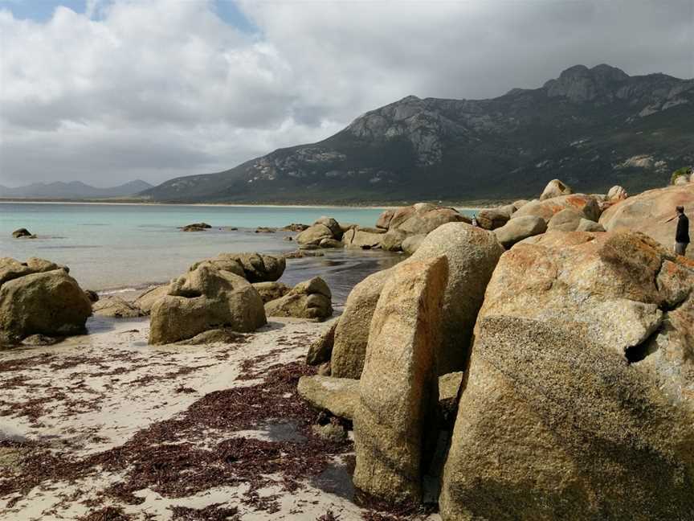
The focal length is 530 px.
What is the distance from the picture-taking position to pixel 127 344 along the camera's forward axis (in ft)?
50.7

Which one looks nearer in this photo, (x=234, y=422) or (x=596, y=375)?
(x=596, y=375)

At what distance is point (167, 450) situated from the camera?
7.92 meters

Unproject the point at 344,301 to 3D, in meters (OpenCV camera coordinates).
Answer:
(-0.12, 1.78, 22.84)

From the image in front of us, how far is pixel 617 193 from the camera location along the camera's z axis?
5047 centimetres

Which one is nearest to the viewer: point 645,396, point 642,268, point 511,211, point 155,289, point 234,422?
point 645,396

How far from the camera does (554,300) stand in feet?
19.7

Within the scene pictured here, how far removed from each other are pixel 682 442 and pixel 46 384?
38.8 feet

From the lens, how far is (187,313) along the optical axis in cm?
1536

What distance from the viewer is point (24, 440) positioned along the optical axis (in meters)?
8.57

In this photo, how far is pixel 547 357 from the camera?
556 centimetres

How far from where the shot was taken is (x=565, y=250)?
660 cm

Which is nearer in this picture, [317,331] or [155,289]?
[317,331]

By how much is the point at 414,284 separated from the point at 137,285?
25216 mm

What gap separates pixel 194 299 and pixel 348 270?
63.0 ft

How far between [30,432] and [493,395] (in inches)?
304

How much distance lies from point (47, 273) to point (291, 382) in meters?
11.2

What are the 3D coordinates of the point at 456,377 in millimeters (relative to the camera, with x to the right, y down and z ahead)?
(1715, 1828, 8312)

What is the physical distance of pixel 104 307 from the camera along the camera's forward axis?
21016mm

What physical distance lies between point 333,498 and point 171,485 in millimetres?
2143

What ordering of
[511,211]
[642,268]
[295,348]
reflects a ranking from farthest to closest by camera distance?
[511,211]
[295,348]
[642,268]

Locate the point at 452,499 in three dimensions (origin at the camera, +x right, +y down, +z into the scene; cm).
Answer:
(119, 269, 597)

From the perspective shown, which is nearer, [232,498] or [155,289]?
[232,498]
